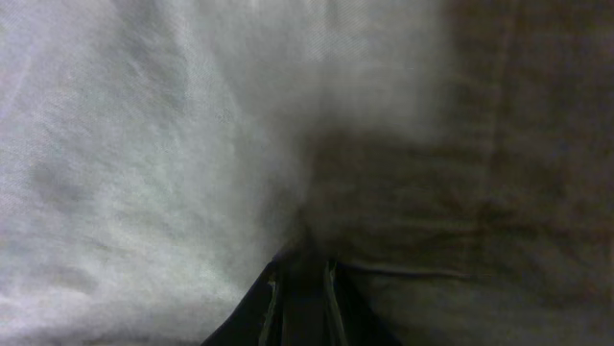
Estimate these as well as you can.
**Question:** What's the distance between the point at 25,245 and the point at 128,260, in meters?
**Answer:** About 0.047 m.

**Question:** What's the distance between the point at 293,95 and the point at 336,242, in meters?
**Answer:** About 0.048 m.

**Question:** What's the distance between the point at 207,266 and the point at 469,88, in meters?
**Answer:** About 0.100 m.

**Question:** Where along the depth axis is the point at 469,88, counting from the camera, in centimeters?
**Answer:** About 8.8 cm.

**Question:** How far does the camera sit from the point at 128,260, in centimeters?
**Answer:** Somewhere near 11.4 cm.

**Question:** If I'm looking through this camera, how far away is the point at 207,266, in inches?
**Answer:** That's 4.2 in.

